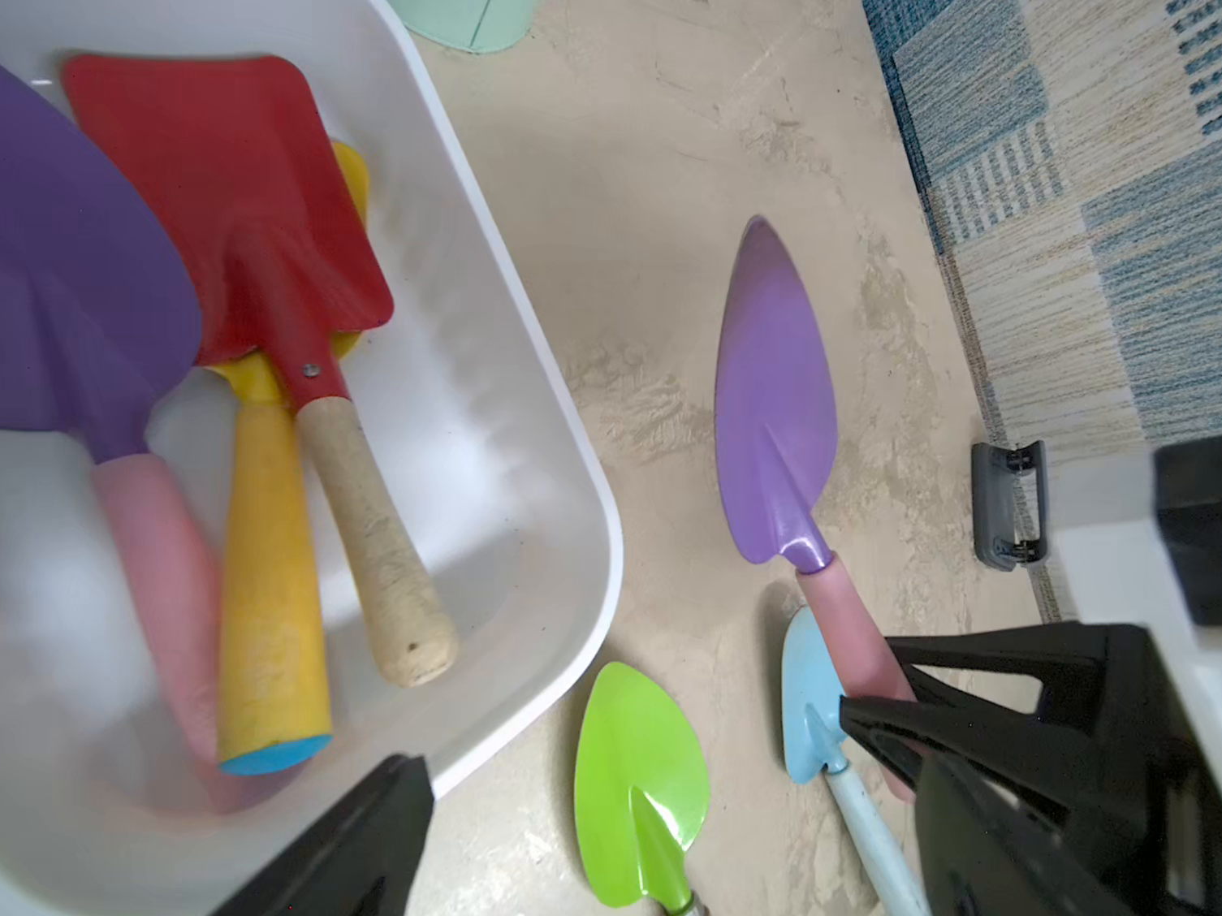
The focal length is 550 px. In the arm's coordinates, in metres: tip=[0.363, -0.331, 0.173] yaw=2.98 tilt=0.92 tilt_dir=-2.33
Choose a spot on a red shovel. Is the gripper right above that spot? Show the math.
Red shovel: pixel (211, 133)
Where the gripper would land: (493, 713)
Error right in the picture ≈ -0.096 m
Error up in the picture ≈ 0.171 m
Picture right, in the arm's axes = (cos(yaw), sin(yaw)) = (cos(2.98), sin(2.98)) = (-0.987, 0.161)
Picture up, in the arm's axes = (-sin(yaw), cos(yaw)) = (-0.161, -0.987)
Move = error right * picture right + error up * picture up = -0.096 * (-0.987, 0.161) + 0.171 * (-0.161, -0.987) = (0.067, -0.184) m
New position = tip + move = (0.363, -0.331) + (0.067, -0.184) = (0.430, -0.515) m
Length of the move = sqrt(0.067^2 + (-0.184)^2) = 0.196 m
Lined up (within 0.02 m)? 0.196 >= 0.02, so no
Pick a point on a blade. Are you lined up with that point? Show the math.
Blade: pixel (639, 779)
Where the gripper would land: (493, 713)
Error right in the picture ≈ 0.088 m
Error up in the picture ≈ -0.040 m
Picture right, in the arm's axes = (cos(yaw), sin(yaw)) = (cos(2.98), sin(2.98)) = (-0.987, 0.161)
Picture up, in the arm's axes = (-sin(yaw), cos(yaw)) = (-0.161, -0.987)
Move = error right * picture right + error up * picture up = 0.088 * (-0.987, 0.161) + (-0.040) * (-0.161, -0.987) = (-0.080, 0.054) m
New position = tip + move = (0.363, -0.331) + (-0.080, 0.054) = (0.283, -0.277) m
Length of the move = sqrt((-0.080)^2 + 0.054^2) = 0.097 m
Lined up (within 0.02 m)? 0.097 >= 0.02, so no
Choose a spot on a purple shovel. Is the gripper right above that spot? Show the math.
Purple shovel: pixel (60, 302)
Where the gripper would land: (493, 713)
Error right in the picture ≈ -0.120 m
Error up in the picture ≈ 0.109 m
Picture right, in the arm's axes = (cos(yaw), sin(yaw)) = (cos(2.98), sin(2.98)) = (-0.987, 0.161)
Picture up, in the arm's axes = (-sin(yaw), cos(yaw)) = (-0.161, -0.987)
Move = error right * picture right + error up * picture up = -0.120 * (-0.987, 0.161) + 0.109 * (-0.161, -0.987) = (0.101, -0.127) m
New position = tip + move = (0.363, -0.331) + (0.101, -0.127) = (0.464, -0.458) m
Length of the move = sqrt(0.101^2 + (-0.127)^2) = 0.162 m
Lined up (within 0.02 m)? 0.162 >= 0.02, so no
